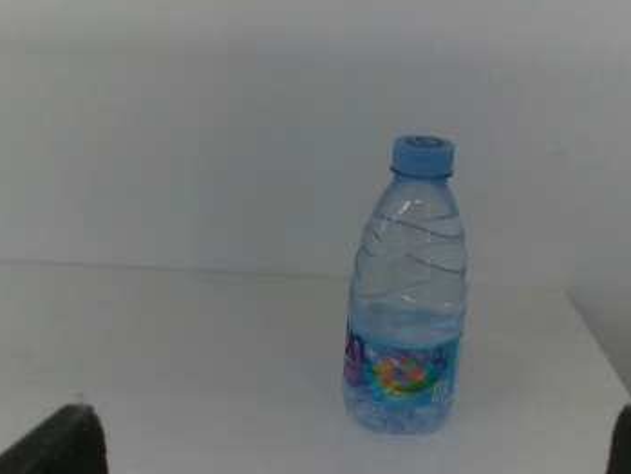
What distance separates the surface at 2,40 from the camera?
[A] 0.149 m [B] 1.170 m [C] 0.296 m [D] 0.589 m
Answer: D
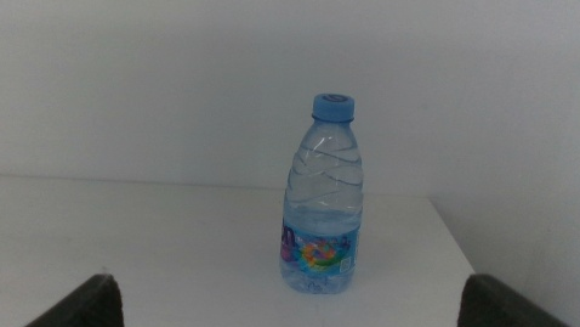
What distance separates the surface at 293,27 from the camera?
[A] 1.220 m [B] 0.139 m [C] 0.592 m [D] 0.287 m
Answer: C
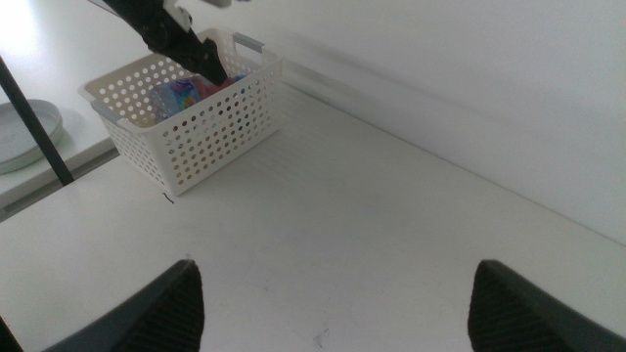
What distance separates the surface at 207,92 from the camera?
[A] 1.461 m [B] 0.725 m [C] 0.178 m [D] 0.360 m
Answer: B
